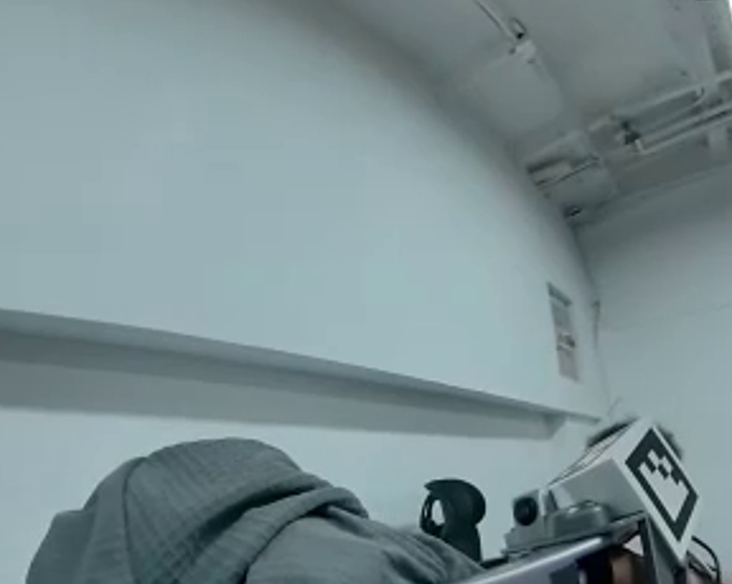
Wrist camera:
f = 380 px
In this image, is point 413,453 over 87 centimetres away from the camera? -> yep
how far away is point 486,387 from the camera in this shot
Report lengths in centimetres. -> 142.0 centimetres, roughly.
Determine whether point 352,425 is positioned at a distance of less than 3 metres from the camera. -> yep
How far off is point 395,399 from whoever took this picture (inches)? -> Estimated at 50.9 inches.
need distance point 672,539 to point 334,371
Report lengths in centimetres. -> It comes to 97.2 centimetres.
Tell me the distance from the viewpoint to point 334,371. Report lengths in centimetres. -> Point 334,371 sits about 107.1 centimetres away.
